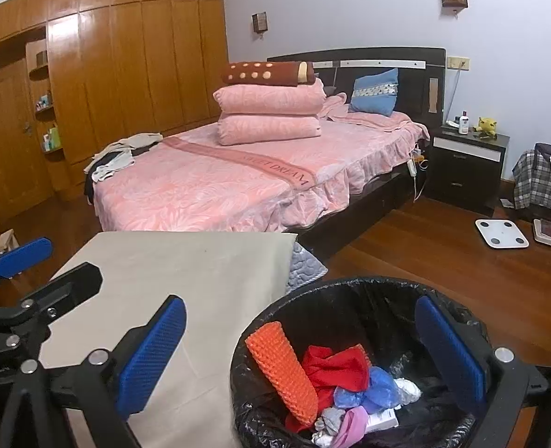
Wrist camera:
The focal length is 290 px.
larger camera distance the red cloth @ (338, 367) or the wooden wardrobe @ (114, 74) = The wooden wardrobe
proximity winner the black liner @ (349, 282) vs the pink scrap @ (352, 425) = The pink scrap
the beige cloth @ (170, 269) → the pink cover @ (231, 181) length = 59.9 cm
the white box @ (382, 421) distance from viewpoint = 33.0 cm
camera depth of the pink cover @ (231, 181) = 110.9 cm
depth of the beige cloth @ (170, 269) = 57.2 cm
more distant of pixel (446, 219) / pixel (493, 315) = Pixel (446, 219)
